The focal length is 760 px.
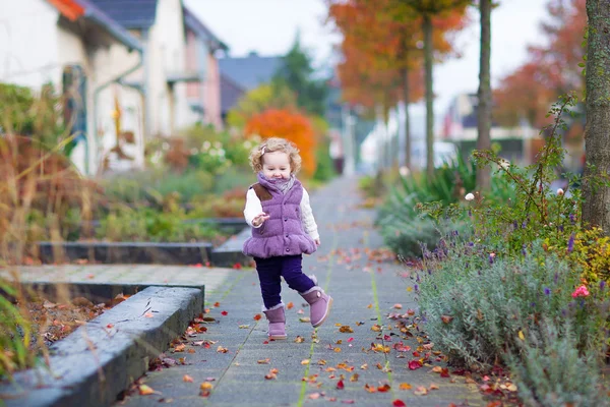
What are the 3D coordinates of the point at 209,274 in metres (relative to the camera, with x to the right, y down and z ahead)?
(-0.95, 0.70, 7.52)

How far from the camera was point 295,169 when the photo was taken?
16.2 feet

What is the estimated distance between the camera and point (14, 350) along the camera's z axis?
342 centimetres

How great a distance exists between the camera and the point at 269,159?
4789 mm

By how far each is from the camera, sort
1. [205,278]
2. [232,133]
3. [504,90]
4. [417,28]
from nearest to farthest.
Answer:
[205,278] → [417,28] → [232,133] → [504,90]

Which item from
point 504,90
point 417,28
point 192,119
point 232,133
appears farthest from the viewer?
point 504,90

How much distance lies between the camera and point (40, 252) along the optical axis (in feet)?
26.9

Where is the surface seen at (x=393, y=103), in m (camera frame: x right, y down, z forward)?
(3.09, -3.48, 26.22)

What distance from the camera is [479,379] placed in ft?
12.6

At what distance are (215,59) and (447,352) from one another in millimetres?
34387

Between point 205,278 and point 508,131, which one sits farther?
point 508,131

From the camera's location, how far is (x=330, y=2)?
57.6ft

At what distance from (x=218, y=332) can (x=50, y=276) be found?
251cm

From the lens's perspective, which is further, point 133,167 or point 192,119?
point 192,119

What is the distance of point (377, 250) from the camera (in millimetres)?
9102

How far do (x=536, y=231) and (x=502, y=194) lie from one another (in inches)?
134

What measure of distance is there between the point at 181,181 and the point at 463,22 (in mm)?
7769

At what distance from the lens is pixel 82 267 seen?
793 centimetres

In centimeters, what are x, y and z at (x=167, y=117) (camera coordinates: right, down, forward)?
(-470, -293, 2577)

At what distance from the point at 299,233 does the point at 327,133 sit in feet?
129

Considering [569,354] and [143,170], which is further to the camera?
[143,170]

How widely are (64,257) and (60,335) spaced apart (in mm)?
3583

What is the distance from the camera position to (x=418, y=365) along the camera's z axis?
4.08 meters
